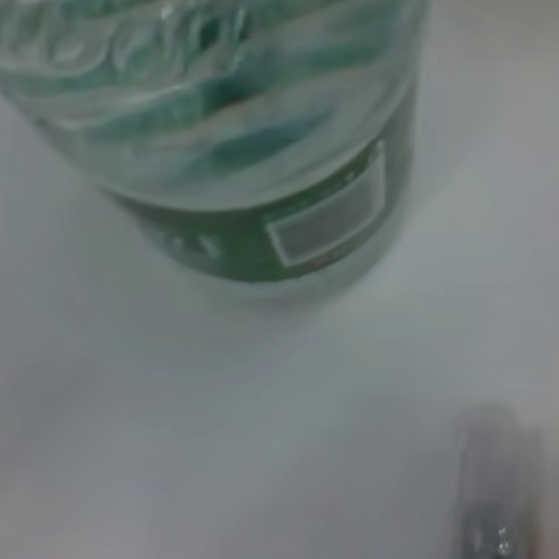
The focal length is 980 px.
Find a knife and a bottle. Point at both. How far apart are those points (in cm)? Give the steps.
Knife: at (498, 524), depth ≈ 19.2 cm
Bottle: at (223, 70), depth ≈ 10.3 cm
Gap in the image plane ≈ 9.1 cm
Depth gap = 19.2 - 10.3 = 8.9 cm
Total distance = sqrt(gap in the image plane^2 + depth gap^2) = sqrt(9.1^2 + 8.9^2) = 12.7 cm
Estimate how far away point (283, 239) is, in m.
0.153
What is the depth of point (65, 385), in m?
0.211
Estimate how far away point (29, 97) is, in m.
0.106
